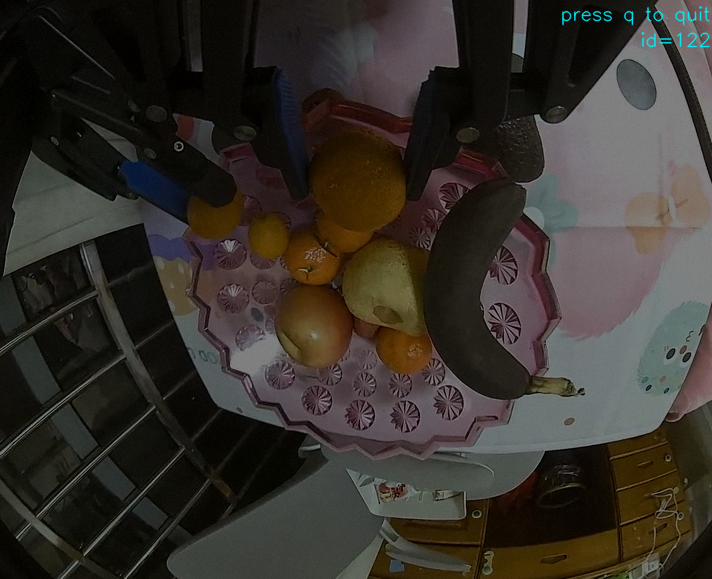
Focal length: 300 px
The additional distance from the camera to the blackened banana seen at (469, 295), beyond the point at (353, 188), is 4.2 cm.
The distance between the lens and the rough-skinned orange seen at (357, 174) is 9.7 cm.
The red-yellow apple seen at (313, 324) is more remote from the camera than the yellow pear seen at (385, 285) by 3.9 cm.
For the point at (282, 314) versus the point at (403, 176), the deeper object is the point at (282, 314).
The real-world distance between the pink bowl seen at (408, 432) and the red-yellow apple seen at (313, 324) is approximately 12.7 cm.
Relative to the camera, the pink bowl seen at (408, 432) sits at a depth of 23.9 cm.
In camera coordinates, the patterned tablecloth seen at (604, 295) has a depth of 18.5 cm.
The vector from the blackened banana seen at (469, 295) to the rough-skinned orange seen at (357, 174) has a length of 8.3 cm.
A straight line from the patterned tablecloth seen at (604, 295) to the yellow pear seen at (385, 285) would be 18.5 cm long.
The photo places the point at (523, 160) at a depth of 13.9 cm.
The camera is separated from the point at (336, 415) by 26.8 cm.
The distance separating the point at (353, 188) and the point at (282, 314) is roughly 14.4 cm.
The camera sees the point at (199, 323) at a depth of 24.7 cm.
